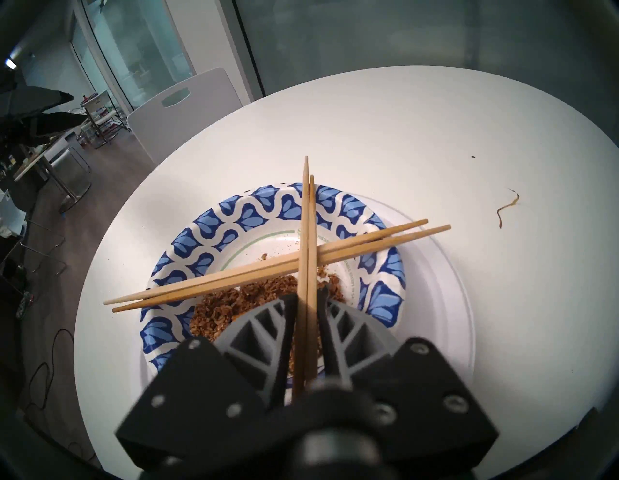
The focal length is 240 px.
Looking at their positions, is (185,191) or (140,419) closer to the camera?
(140,419)

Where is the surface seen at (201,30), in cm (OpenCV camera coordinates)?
(-51.3, -99.3, 96.5)

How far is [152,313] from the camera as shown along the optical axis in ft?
0.493

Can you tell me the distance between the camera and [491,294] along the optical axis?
0.163m

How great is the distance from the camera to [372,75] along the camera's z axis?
536 millimetres

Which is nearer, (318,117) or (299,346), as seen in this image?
(299,346)

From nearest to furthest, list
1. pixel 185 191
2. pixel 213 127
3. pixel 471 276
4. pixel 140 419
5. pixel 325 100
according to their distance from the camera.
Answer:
1. pixel 140 419
2. pixel 471 276
3. pixel 185 191
4. pixel 325 100
5. pixel 213 127

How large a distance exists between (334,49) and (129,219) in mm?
861

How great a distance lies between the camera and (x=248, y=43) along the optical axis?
0.961 m

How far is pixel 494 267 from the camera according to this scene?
0.577 ft

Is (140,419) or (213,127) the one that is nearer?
(140,419)

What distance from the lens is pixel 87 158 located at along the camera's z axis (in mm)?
3507

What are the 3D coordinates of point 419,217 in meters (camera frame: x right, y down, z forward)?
(0.112, -0.017, 0.228)

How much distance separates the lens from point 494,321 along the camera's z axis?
5.91 inches

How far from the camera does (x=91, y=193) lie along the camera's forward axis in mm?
2471

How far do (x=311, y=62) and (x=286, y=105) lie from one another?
21.17 inches

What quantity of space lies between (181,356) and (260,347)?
28 mm

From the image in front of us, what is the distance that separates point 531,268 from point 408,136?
0.237 m

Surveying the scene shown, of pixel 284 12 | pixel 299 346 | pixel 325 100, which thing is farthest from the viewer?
pixel 284 12

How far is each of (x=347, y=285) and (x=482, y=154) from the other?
25.3cm

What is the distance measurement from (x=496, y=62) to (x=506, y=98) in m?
0.280

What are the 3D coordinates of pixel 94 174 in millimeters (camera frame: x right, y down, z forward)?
(-3014, -848, 2877)

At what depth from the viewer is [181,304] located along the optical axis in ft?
0.568
